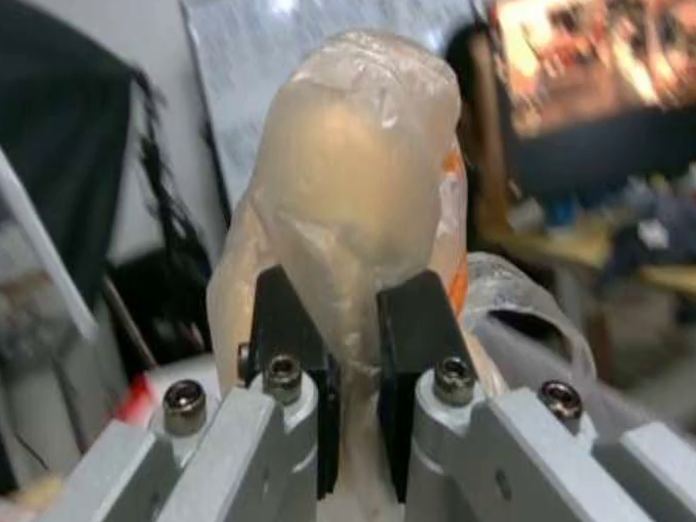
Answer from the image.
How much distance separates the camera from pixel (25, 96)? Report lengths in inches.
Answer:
38.8 inches.
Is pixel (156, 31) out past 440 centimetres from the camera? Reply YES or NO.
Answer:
NO.
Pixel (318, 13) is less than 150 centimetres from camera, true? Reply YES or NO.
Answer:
NO.
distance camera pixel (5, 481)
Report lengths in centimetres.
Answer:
115.8 centimetres.
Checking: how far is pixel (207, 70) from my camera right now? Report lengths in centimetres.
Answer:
227.5 centimetres.
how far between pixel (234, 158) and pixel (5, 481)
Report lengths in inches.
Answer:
57.5 inches.
